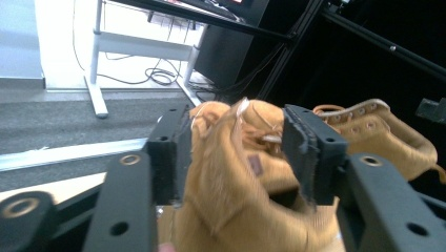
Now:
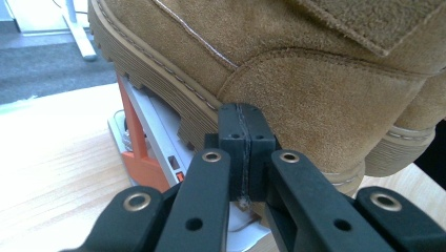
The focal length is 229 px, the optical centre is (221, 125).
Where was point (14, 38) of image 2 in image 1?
[38, 93]
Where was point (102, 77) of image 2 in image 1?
[110, 133]
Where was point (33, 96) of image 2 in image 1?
[44, 146]
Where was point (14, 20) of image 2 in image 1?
[43, 79]
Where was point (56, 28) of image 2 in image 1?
[76, 87]
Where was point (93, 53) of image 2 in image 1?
[105, 111]
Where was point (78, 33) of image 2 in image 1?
[95, 92]
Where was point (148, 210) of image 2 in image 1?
on the gripper
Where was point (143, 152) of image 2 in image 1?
hidden
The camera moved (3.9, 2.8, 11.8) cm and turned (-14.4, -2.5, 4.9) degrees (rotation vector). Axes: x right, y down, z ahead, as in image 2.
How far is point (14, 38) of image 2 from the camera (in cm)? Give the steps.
Match in image 1: (38, 93)
Lens distortion: small
Without the rotation = (38, 93) rotated by (14.4, 2.5, -4.9) degrees = (39, 50)
Parallax in x = 39 - 14 = 25 px
Pixels from centre = 39 - 221 = -182 px
Depth = (focal length * move right - pixels from centre * move ahead) / parallax = (229 * 3.9 - (-182) * 11.8) / 25 = (893.1 - (-2147.6)) / 25 = 3040.7 / 25 = 121.6 cm
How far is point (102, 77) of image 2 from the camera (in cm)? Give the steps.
Match in image 1: (110, 133)
Lens distortion: small
Without the rotation = (110, 133) rotated by (14.4, 2.5, -4.9) degrees = (119, 84)
Parallax in x = 119 - 102 = 17 px
Pixels from centre = 119 - 221 = -102 px
Depth = (focal length * move right - pixels from centre * move ahead) / parallax = (229 * 3.9 - (-102) * 11.8) / 17 = (893.1 - (-1203.6)) / 17 = 2096.7 / 17 = 123.3 cm
